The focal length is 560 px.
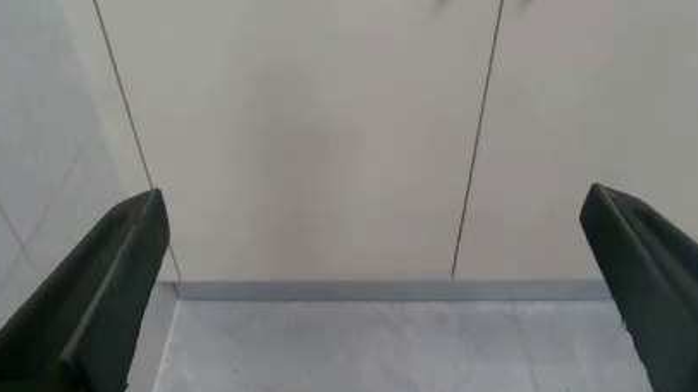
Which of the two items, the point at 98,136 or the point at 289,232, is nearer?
the point at 98,136

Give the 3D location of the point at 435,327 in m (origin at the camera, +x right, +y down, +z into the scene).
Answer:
(0.141, 0.216, 0.908)

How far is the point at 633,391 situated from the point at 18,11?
92.0 cm

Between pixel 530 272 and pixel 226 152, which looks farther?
pixel 530 272

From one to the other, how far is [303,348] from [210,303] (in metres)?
0.18

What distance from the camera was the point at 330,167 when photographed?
2.294 feet

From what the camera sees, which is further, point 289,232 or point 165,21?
point 289,232

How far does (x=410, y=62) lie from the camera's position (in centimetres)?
61.4

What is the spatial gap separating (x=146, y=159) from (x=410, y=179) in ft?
1.07

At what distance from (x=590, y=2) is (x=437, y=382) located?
553 millimetres

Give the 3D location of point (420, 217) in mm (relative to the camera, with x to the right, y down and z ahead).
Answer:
(95, 30, 754)

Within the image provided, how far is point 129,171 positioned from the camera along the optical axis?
686 mm

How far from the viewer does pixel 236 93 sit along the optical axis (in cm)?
63.6

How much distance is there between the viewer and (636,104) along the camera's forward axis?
0.65 meters

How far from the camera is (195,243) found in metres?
0.78

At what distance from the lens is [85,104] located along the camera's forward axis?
0.60m

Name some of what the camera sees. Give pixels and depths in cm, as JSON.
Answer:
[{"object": "cabinet doors", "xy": [303, 88], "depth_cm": 63.2}]

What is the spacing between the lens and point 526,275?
2.719 ft
